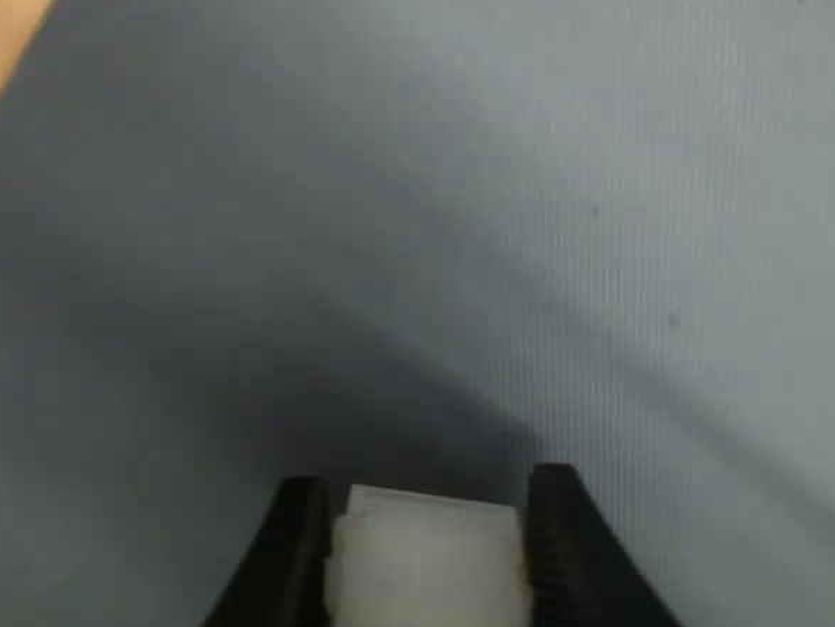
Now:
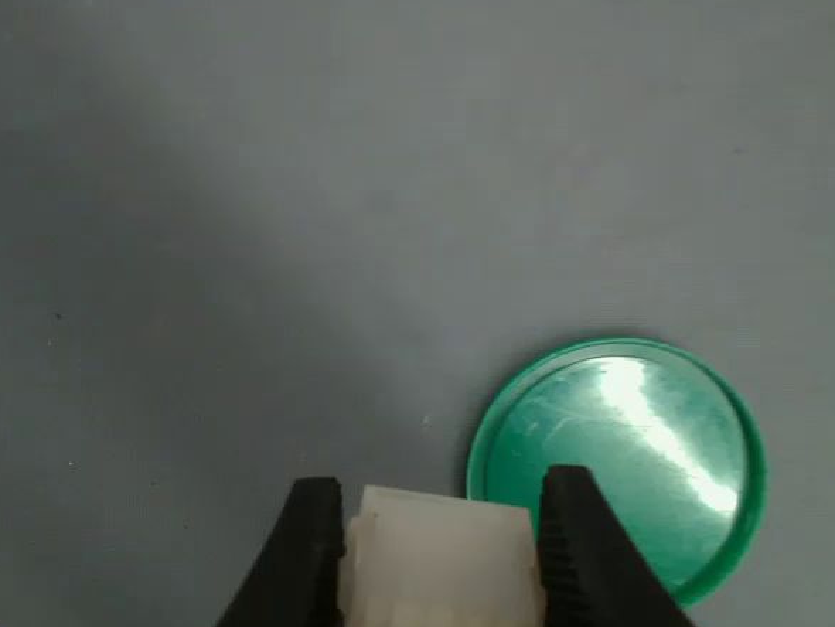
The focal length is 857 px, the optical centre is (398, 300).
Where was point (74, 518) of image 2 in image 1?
out of view
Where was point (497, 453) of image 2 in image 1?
out of view
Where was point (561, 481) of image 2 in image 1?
on the gripper
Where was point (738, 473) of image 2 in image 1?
out of view
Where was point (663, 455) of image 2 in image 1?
out of view
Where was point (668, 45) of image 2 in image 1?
out of view
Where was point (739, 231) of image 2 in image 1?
out of view
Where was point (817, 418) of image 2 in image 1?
out of view
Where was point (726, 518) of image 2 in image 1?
out of view
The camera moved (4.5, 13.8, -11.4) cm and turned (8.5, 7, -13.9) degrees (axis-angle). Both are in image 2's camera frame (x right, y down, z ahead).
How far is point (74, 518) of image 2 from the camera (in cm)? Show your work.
Same point in image 1: out of view, so can't triangulate
Estimated depth ~ 26.6 cm
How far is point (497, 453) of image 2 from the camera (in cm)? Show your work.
Same point in image 1: out of view, so can't triangulate
Estimated depth ~ 25.8 cm
